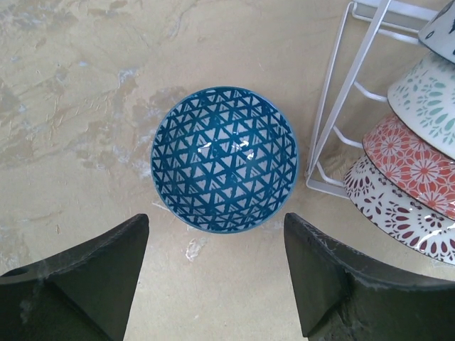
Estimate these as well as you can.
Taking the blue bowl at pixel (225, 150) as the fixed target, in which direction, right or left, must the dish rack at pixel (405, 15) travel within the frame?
left
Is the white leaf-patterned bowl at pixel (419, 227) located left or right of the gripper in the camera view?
right
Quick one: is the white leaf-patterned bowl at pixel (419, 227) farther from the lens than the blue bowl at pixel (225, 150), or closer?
closer
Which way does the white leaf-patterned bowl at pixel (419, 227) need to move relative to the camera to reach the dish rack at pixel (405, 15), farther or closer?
farther
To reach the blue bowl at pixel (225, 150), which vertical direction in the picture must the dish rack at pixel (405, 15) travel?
down
